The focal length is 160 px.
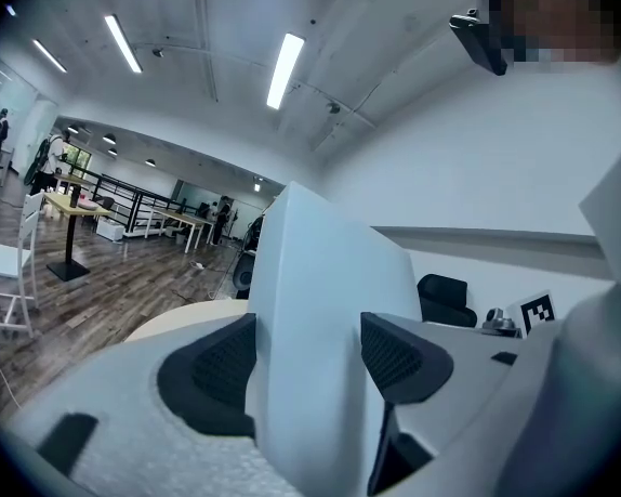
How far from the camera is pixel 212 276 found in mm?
2665

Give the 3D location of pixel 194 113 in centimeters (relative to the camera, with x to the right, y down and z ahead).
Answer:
(-245.0, -278.2, 230.3)

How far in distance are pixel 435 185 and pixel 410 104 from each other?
4.287 feet

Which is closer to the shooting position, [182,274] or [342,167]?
[182,274]

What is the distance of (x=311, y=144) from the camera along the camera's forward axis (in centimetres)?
326.7

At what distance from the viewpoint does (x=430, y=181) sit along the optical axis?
1085 mm

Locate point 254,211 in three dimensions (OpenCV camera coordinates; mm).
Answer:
(-1906, -1242, 5319)

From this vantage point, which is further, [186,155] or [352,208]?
[186,155]

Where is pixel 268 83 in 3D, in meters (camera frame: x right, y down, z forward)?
(-0.684, -2.691, 1.886)

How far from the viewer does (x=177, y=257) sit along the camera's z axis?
2.75 meters

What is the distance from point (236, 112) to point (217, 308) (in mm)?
3924

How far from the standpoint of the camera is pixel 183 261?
268.6 cm

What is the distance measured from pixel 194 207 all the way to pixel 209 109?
3299mm

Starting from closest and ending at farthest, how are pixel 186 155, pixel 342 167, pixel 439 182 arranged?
pixel 439 182 → pixel 342 167 → pixel 186 155

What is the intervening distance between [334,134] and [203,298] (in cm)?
332.7

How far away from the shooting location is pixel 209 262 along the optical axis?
128.06 inches

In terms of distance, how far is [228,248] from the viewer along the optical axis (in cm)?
532.6

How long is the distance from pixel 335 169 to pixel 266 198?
3007mm

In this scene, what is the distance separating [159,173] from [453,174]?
696.8 centimetres

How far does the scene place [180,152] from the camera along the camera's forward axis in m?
3.92

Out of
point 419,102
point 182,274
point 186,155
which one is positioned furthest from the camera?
point 186,155

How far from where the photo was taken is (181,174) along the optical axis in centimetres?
405.9

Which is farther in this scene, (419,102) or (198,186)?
(198,186)
